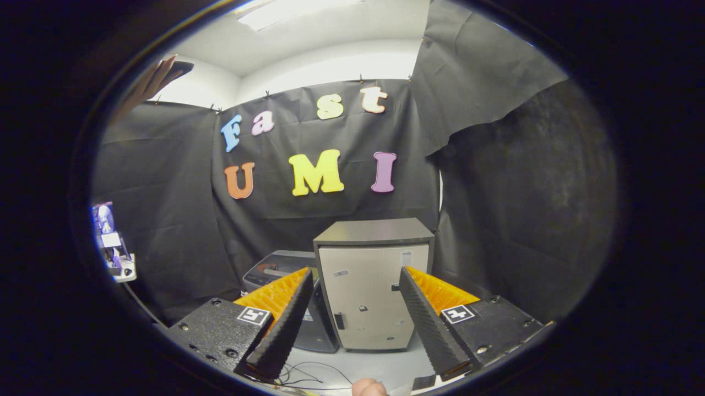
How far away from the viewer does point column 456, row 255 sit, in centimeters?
70.8 cm
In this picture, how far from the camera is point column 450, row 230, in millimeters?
777 mm
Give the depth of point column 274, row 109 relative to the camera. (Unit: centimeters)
84.6 cm
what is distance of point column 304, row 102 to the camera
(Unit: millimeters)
844 mm
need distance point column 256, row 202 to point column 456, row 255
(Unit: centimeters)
107.3 cm
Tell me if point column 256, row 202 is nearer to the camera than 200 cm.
yes
